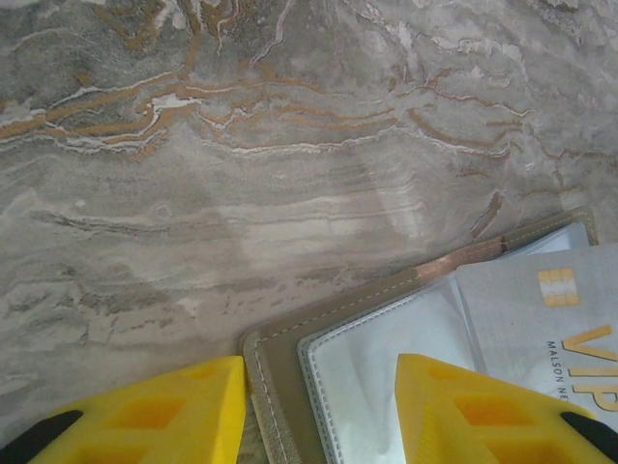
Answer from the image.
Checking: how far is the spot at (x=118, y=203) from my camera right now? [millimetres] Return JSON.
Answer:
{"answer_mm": 87}
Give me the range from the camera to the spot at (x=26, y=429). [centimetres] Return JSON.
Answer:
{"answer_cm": 7.5}
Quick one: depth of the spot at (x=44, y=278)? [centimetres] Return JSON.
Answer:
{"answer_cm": 7.9}
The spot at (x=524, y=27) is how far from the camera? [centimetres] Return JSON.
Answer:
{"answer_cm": 16.5}
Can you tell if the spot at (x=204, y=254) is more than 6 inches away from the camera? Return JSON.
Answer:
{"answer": false}
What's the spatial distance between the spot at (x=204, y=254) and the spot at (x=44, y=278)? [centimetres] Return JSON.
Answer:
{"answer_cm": 3.3}
